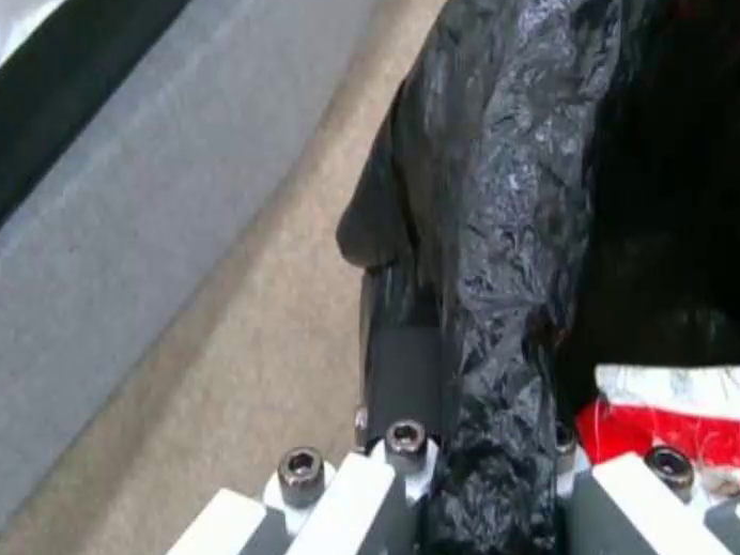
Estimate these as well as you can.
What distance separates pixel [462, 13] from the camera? Roughly 0.120 m from the viewpoint.
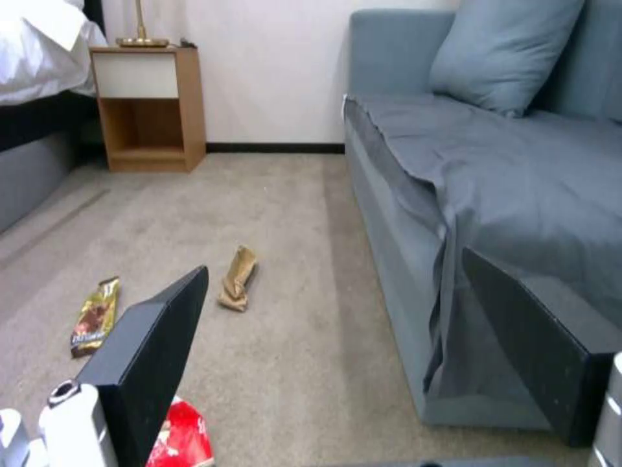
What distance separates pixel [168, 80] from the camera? Roughly 1.445 m from the viewpoint.
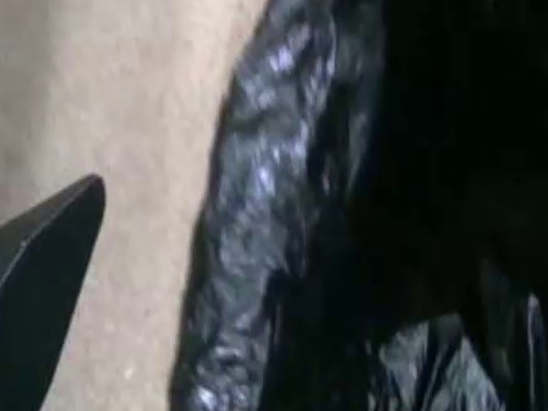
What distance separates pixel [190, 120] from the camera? Roughly 0.420 m from the viewpoint.
